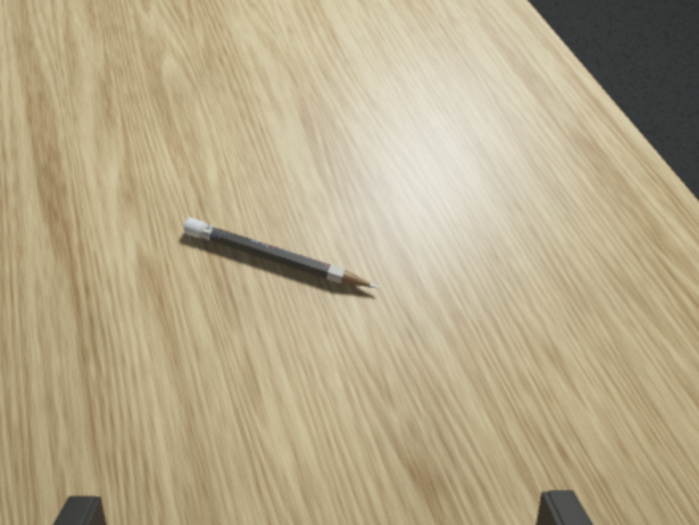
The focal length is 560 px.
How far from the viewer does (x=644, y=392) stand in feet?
0.783

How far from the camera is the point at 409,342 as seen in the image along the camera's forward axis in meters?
0.237

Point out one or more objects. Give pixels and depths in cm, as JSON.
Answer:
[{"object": "pencil", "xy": [274, 253], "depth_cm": 24.1}]

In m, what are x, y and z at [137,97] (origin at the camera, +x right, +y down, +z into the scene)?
(-0.112, -0.086, 0.282)

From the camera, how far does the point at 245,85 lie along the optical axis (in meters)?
0.294

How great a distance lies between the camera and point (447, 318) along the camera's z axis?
0.799 ft

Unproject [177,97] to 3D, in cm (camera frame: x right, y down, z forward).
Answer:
(-9.2, -8.7, 28.5)

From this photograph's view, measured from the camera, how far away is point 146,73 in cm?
29.1

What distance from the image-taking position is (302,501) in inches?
8.05

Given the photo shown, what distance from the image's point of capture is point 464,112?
0.302 metres

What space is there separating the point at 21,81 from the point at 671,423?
1.121 feet

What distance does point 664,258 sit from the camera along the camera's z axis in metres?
0.271
